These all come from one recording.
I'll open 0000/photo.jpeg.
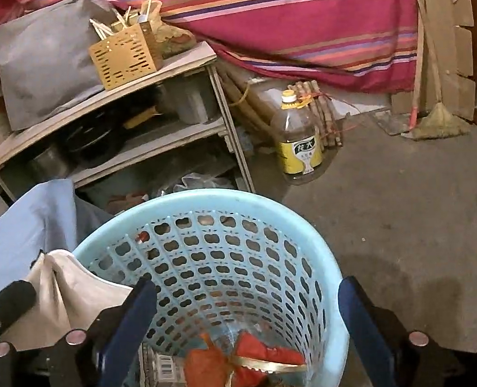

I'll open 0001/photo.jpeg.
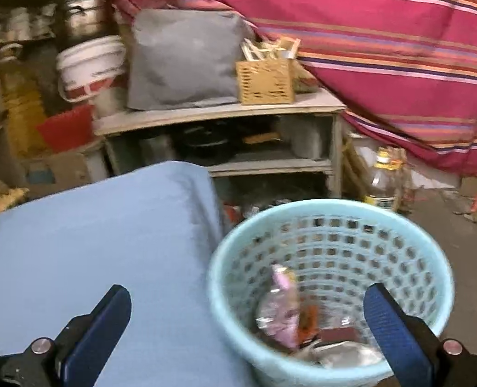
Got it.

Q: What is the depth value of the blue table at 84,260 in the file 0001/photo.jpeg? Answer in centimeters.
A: Around 34.8 cm.
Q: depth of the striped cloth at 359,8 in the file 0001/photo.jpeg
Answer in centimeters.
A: Maybe 85.5 cm.
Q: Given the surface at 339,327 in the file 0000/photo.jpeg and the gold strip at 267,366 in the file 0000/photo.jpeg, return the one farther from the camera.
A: It would be the gold strip at 267,366 in the file 0000/photo.jpeg.
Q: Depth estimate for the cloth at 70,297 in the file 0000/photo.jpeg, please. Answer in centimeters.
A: I'd estimate 15.2 cm.
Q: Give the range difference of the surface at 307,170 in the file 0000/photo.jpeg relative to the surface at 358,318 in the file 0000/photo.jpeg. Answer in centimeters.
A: The surface at 307,170 in the file 0000/photo.jpeg is farther by 91.6 cm.
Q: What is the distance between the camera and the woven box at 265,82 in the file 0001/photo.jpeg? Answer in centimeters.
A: It's 75.7 cm away.
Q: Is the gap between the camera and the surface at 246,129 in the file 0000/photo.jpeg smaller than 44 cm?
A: no
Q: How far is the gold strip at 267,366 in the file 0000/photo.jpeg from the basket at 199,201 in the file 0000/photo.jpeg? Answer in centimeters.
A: About 18.5 cm.
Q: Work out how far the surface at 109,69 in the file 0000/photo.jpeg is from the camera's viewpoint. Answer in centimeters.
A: Looks like 60.6 cm.
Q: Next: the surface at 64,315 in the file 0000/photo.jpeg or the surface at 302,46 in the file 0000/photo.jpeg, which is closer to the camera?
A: The surface at 64,315 in the file 0000/photo.jpeg is closer to the camera.
